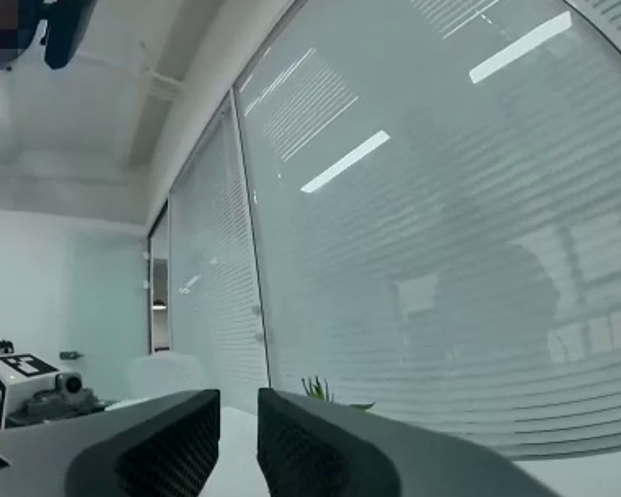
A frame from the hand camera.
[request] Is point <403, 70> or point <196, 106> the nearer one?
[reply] point <403, 70>
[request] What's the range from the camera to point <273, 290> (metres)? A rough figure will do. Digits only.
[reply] 0.8
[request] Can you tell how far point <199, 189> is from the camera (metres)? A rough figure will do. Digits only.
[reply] 1.3
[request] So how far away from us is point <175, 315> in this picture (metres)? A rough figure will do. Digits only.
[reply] 1.4
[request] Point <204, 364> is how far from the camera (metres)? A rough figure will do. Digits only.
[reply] 1.0
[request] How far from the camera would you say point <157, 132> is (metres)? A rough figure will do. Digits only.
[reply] 2.4
